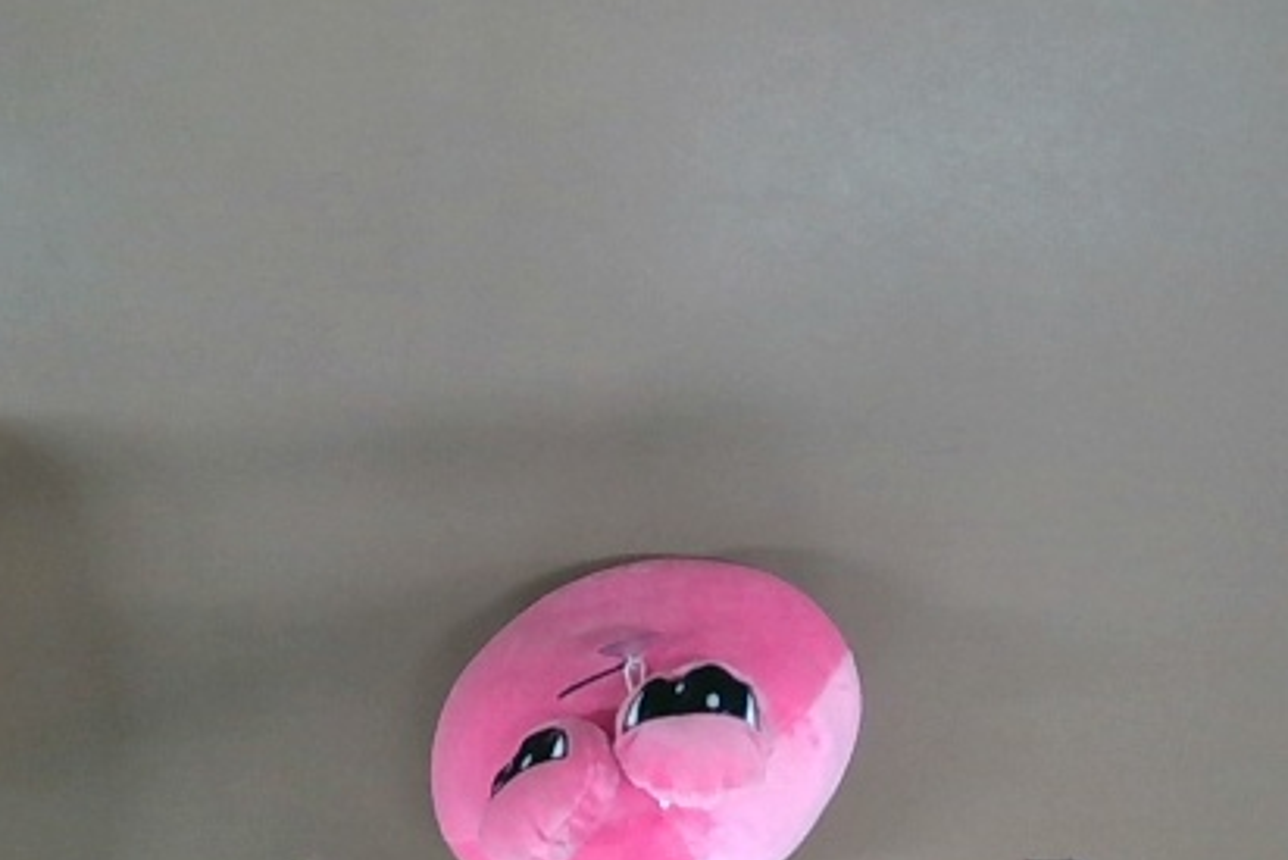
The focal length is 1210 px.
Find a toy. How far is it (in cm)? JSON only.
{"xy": [648, 739], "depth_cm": 42.7}
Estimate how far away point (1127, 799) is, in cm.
61.4
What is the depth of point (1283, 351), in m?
0.58
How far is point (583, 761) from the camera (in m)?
0.42
